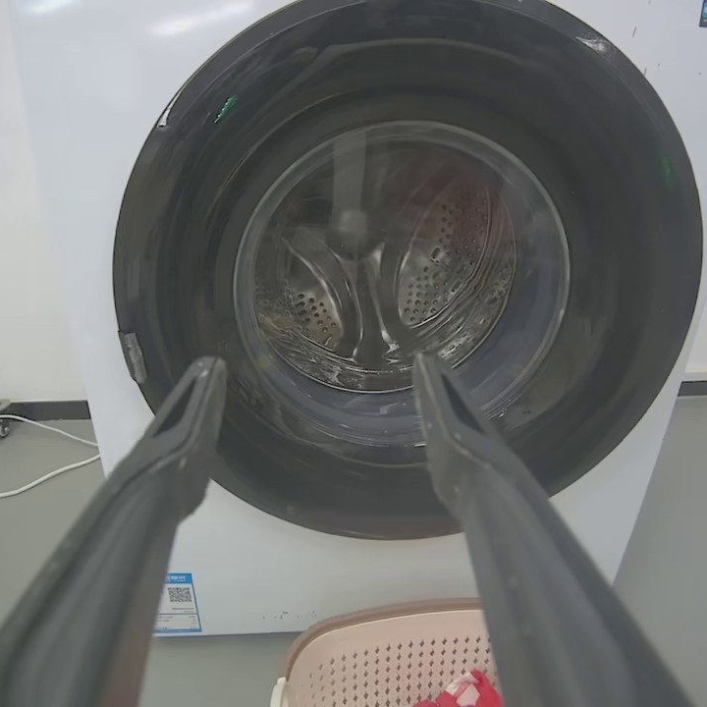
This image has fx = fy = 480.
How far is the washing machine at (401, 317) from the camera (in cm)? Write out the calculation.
Physical size ≈ 55.0 cm
Endpoints: (70, 317), (697, 317)
Size in pixels = 697 − 70 = 627 px
Depth = focal length × physical size ÷ size in pixels = 480 × 55.0 ÷ 627 = 42.1 cm
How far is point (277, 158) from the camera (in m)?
0.388
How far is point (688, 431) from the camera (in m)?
1.050
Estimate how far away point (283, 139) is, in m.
0.377
